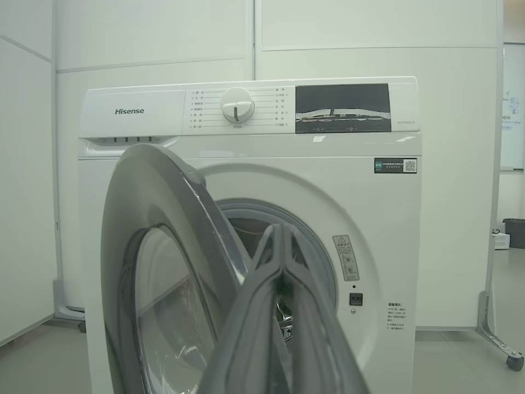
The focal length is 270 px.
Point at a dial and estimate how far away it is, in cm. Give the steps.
Location: (237, 105)
Endpoints: (231, 88), (243, 121)
Apparent size = sqrt((243 - 231)^2 + (121 - 88)^2) = 35 px
True size ≈ 5.8 cm
Distance from the camera = focal length * true size / apparent size = 270 * 5.8 / 35 = 44.7 cm
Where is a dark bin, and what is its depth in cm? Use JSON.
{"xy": [519, 226], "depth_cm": 280.3}
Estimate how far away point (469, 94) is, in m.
0.956
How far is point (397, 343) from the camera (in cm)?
41.9
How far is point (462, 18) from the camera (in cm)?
92.2
